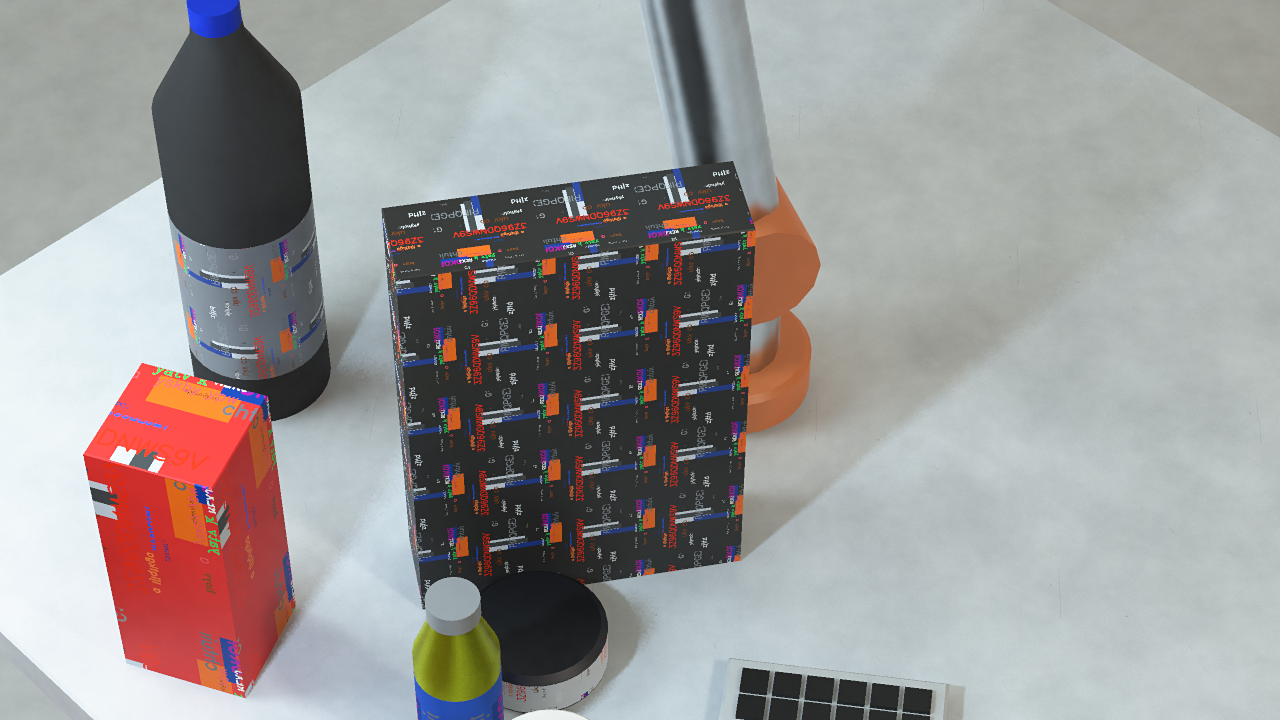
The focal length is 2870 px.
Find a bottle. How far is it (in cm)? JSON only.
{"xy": [456, 657], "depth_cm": 155.0}
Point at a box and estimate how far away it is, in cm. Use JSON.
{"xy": [574, 375], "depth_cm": 160.0}
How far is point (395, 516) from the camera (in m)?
1.774
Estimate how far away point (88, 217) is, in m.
3.101
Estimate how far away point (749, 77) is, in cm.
163.7
